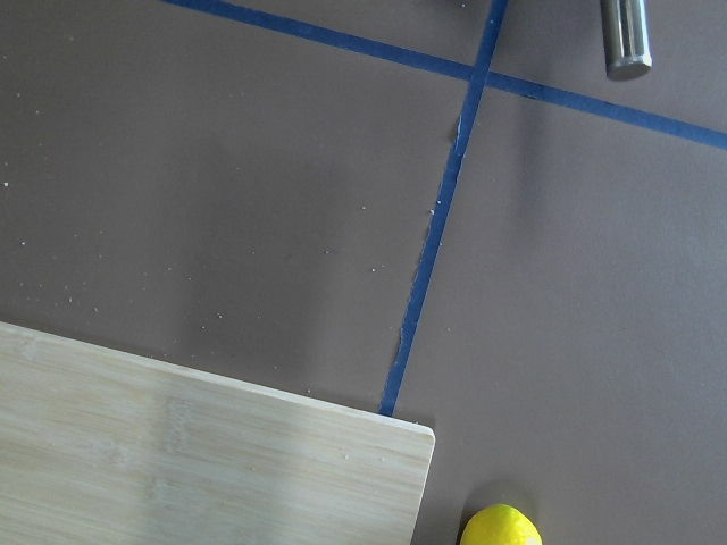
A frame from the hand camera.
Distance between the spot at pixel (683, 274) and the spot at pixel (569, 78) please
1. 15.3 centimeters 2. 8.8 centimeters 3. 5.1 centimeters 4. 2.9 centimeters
1
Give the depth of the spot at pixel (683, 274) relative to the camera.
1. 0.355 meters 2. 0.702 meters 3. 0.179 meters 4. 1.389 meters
1
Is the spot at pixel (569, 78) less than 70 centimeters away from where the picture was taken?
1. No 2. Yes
2
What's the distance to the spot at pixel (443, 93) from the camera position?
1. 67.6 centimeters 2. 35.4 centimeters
2
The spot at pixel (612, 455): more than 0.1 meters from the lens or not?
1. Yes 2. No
1
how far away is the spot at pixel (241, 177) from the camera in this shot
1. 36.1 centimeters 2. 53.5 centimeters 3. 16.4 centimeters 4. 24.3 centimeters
1
